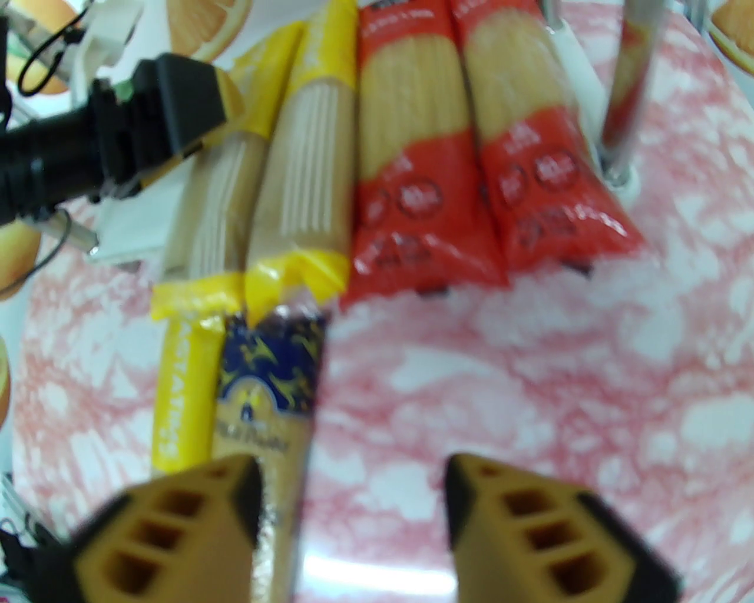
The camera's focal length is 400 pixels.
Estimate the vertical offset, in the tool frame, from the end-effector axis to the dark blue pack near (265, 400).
It's 10.3 centimetres down in the gripper's frame.
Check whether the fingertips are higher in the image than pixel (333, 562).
Yep.
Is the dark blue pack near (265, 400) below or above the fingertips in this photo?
The dark blue pack near (265, 400) appears above the fingertips in the photo.
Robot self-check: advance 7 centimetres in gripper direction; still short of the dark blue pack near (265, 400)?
yep
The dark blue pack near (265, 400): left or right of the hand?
Left, no doubt.
